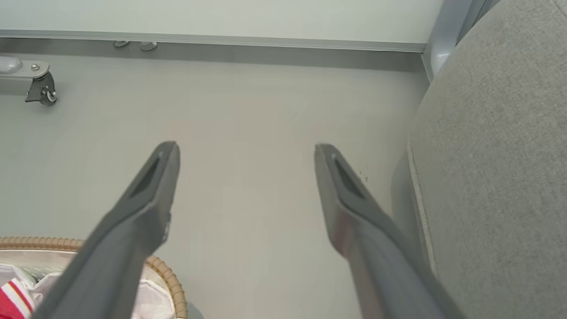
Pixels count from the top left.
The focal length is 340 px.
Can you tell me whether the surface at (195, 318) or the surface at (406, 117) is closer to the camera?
surface at (195, 318)
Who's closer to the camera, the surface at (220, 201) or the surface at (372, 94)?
surface at (220, 201)
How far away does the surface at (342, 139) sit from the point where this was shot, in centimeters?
59.1
